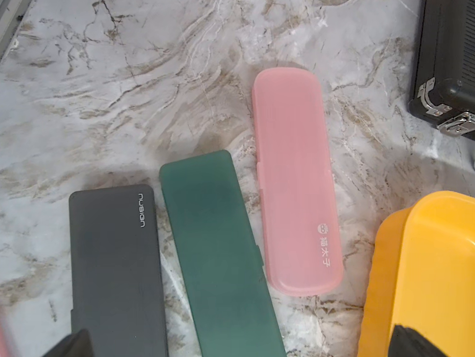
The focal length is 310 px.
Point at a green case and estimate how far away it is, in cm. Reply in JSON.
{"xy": [217, 249], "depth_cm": 27.2}
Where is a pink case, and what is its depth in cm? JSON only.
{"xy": [296, 182], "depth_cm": 30.8}
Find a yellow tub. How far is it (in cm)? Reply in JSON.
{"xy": [472, 285], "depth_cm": 33.3}
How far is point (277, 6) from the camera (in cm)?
36.3
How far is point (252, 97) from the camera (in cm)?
32.5
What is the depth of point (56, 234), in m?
0.27
